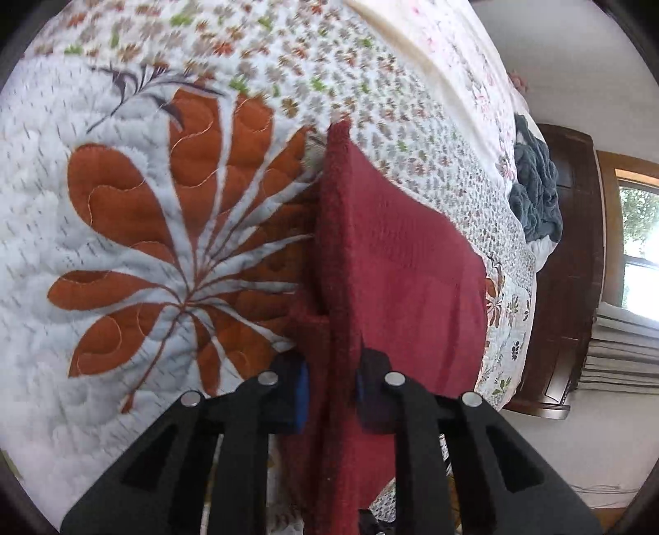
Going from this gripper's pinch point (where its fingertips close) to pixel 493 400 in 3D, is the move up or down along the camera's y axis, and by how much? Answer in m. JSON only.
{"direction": "down", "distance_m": 0.496}

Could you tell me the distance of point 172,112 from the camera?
0.077 m

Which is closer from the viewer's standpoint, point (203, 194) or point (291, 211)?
point (203, 194)

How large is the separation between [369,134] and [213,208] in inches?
5.28

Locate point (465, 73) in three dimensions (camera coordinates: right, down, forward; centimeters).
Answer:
(27.6, -40.8, 35.0)

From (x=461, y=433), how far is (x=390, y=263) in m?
0.136

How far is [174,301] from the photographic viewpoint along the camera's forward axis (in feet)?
0.293

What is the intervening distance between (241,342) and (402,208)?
0.154 meters

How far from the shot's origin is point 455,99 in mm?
301

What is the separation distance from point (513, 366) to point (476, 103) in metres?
0.992

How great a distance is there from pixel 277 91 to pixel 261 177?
5.5 cm

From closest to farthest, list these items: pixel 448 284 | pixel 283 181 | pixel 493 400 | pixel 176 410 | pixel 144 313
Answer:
1. pixel 176 410
2. pixel 144 313
3. pixel 283 181
4. pixel 448 284
5. pixel 493 400

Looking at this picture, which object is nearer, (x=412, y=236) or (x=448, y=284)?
(x=412, y=236)

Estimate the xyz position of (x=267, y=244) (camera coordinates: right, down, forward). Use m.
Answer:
(-0.032, -0.013, 0.122)

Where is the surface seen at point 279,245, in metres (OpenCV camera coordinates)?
(-0.027, -0.013, 0.127)

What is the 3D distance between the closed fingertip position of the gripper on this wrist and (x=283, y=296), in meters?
0.033

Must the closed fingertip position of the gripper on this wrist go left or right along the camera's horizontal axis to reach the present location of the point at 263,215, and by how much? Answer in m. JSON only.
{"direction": "left", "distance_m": 0.033}

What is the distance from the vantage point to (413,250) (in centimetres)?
20.2

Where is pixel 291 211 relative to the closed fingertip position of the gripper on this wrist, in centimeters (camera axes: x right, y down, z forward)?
(-2.1, -6.6, 0.1)

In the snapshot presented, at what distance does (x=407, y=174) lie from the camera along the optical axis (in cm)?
21.1

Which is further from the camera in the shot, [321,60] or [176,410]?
[321,60]

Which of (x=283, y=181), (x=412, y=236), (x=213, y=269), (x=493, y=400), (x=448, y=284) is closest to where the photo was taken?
(x=213, y=269)

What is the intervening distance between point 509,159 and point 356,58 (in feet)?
2.182

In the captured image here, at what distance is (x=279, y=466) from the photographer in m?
0.120

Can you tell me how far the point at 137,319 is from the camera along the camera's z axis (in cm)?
7.7

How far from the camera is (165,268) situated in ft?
0.281

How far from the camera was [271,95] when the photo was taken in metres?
0.112
